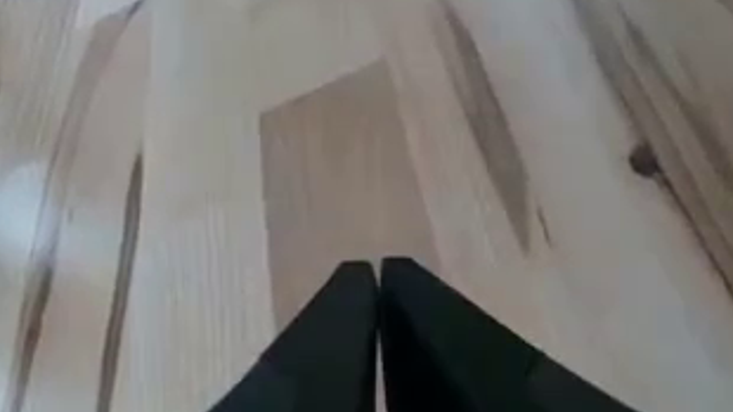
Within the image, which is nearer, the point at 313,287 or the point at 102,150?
the point at 313,287

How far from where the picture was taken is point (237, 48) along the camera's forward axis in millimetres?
263

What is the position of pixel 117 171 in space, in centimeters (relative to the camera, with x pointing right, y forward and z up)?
(-8.4, 25.3, 1.2)

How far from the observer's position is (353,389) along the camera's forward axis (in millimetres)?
67

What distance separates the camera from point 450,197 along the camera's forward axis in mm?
188

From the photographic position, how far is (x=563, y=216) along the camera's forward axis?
0.170m

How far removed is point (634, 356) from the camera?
0.146 metres

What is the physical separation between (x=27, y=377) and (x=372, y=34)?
5.65 inches

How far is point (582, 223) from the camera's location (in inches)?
6.58

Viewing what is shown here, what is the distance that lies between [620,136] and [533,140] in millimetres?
20

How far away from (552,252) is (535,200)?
0.015 m

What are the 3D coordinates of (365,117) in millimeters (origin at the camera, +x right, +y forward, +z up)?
(-1, 217, 25)

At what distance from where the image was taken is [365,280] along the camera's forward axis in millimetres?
94

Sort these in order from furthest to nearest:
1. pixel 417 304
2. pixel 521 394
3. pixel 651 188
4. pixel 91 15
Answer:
pixel 91 15
pixel 651 188
pixel 417 304
pixel 521 394

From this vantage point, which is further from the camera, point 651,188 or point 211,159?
point 211,159

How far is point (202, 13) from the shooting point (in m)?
0.287

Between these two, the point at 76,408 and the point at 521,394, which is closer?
the point at 521,394

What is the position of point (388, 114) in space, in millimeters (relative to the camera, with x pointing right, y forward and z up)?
(6, 213, 25)

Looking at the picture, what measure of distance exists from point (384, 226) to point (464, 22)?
69 millimetres

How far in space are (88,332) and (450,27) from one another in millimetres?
135

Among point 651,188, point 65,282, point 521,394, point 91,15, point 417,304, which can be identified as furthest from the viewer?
point 91,15

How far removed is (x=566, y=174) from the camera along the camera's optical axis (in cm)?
17.6

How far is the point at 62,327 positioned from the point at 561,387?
187mm
